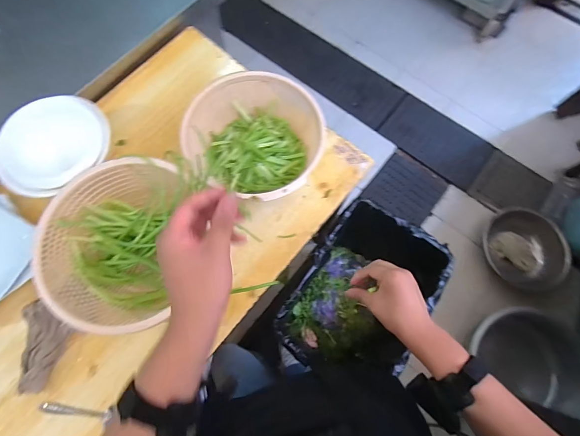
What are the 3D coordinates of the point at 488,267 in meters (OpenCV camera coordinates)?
(0.838, 0.206, 1.401)

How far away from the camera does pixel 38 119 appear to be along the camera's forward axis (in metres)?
0.633

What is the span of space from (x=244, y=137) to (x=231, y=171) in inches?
3.39

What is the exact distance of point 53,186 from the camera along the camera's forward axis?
25.76 inches

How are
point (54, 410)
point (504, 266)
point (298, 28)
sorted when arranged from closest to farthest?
point (54, 410) → point (504, 266) → point (298, 28)

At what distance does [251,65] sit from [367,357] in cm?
141.9

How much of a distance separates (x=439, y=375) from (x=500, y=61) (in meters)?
1.910

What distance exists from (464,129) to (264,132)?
4.561ft

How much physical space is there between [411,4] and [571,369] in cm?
187.9

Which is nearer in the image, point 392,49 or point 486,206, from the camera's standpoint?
point 486,206

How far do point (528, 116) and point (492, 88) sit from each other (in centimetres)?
22.5

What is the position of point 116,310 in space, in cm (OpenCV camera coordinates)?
(-33.4, 17.7, 62.6)

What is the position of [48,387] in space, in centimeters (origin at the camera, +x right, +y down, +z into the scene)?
(-43.7, 30.5, 59.1)

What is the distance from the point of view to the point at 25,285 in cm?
64.2

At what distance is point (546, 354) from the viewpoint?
1.298 metres

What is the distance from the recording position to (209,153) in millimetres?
714

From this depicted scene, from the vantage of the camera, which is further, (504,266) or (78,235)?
(504,266)

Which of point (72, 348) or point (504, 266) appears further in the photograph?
point (504, 266)

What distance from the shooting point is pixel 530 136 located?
5.336ft

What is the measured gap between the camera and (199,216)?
33.2cm

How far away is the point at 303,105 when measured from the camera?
681 mm

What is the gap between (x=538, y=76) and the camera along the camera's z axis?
163.3 centimetres

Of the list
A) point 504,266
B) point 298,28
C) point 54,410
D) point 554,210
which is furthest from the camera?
point 298,28
